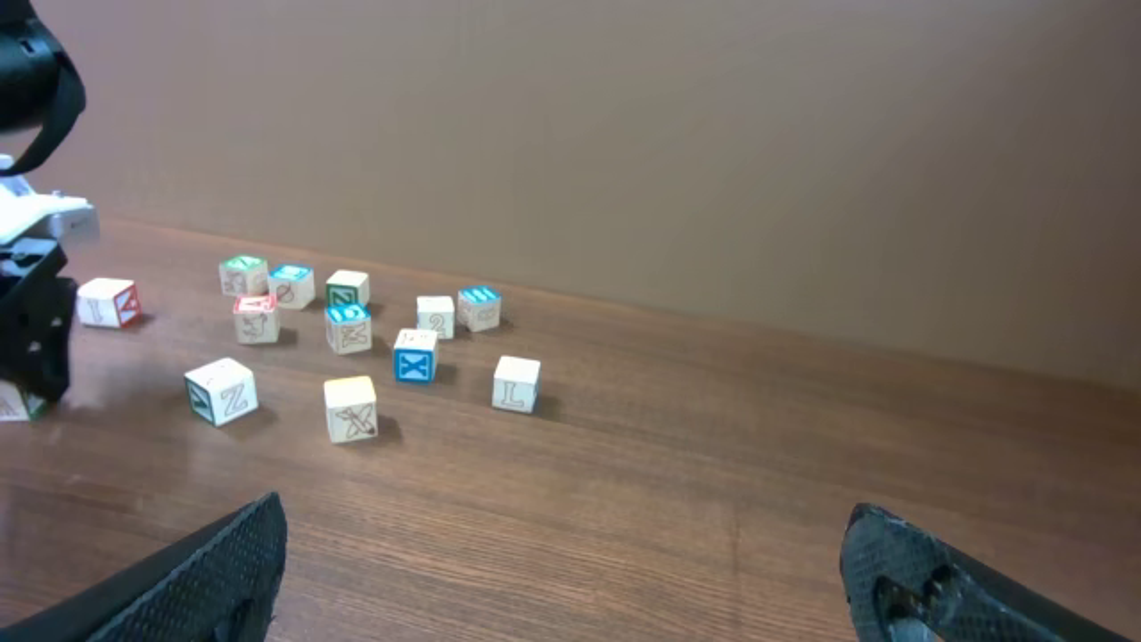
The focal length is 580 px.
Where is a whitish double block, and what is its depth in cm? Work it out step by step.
Location: (220, 384)
Opposite edges: (191, 404), (254, 378)
Apparent size = sqrt((254 - 191)**2 + (404 - 378)**2) = 68 px
True size ~ 4.2 cm
Depth = focal length * true size / apparent size = 580 * 4.2 / 68 = 35.8 cm
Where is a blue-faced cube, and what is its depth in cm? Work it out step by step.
Location: (414, 350)
Opposite edges: (413, 382), (416, 331)
Apparent size = sqrt((416 - 413)**2 + (382 - 331)**2) = 51 px
True size ~ 4.0 cm
Depth = focal length * true size / apparent size = 580 * 4.0 / 51 = 45.5 cm
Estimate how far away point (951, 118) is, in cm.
51.5
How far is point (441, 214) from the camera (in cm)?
62.8
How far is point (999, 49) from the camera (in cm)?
48.9
